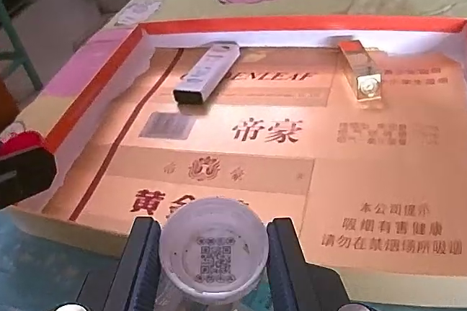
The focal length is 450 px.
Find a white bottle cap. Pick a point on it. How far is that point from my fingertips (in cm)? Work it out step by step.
Where the fingertips would meet: pixel (220, 237), depth ≈ 12.9 cm
White bottle cap: pixel (215, 244), depth ≈ 11.6 cm
Forward = object depth - fingertip depth = 11.6 - 12.9 = -1.3 cm
Right of the fingertips ≈ -0.2 cm
Down from the fingertips ≈ -0.2 cm
Total distance = sqrt(forward^2 + right^2 + down^2) = sqrt((-1.3)^2 + (-0.2)^2 + (-0.2)^2) = 1.3 cm
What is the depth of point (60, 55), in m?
1.997
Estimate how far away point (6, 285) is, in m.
0.251
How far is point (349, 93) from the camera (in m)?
0.316
